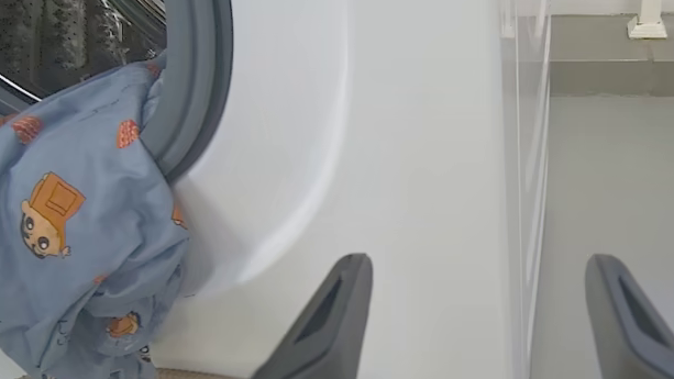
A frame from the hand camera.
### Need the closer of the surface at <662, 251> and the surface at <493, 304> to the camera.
surface at <493, 304>

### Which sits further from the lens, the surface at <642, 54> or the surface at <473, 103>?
surface at <642, 54>

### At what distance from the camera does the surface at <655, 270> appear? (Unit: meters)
0.551

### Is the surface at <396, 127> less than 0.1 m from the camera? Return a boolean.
false

